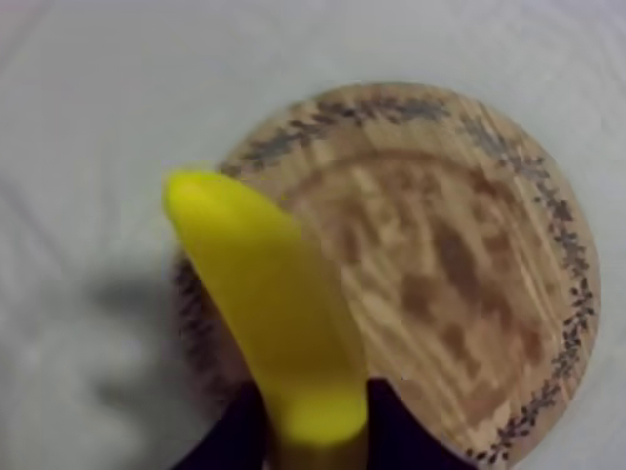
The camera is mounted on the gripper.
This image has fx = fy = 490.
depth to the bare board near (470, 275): 348 millimetres
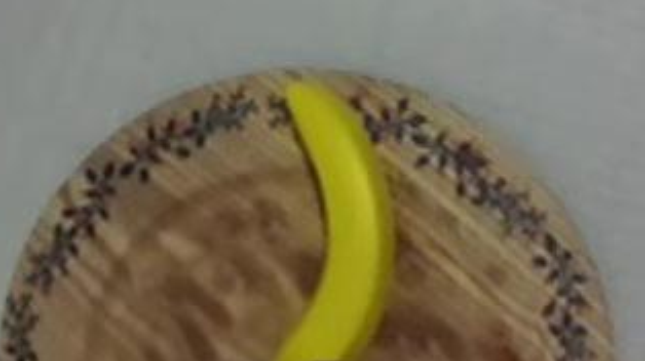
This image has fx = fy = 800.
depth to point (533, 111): 375 millimetres
